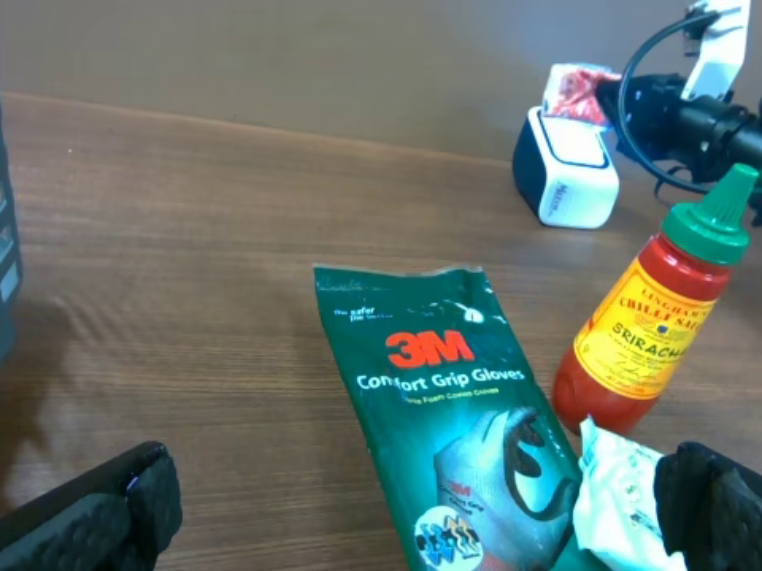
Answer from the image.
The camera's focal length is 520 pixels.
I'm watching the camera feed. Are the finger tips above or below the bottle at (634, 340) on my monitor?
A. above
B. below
B. below
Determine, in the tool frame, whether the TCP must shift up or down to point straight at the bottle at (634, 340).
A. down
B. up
A. down
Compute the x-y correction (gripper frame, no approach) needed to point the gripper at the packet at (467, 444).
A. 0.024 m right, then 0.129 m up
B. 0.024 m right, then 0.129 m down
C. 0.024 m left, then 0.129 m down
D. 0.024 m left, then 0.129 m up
B. 0.024 m right, then 0.129 m down
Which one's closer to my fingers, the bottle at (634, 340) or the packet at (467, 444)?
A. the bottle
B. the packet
B. the packet
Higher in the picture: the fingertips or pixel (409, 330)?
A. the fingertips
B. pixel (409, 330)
B. pixel (409, 330)
